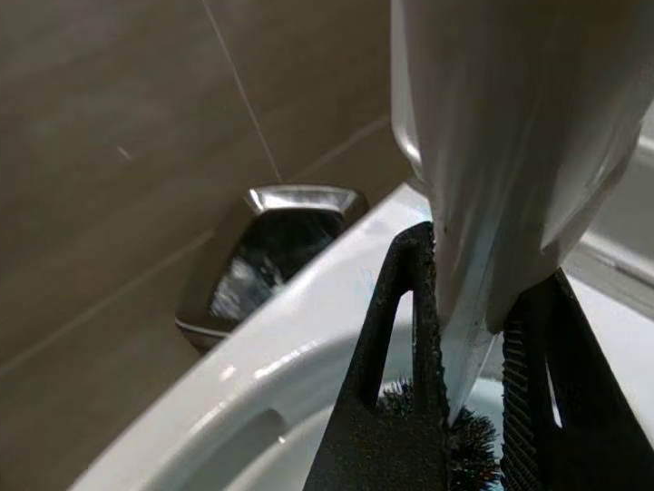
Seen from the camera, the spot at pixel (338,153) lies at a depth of 78.1 cm.
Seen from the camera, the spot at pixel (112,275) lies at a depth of 68.8 cm.
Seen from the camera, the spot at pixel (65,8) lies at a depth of 56.4 cm.
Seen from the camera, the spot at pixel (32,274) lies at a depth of 64.2 cm.
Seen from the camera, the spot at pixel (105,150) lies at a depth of 63.0 cm.
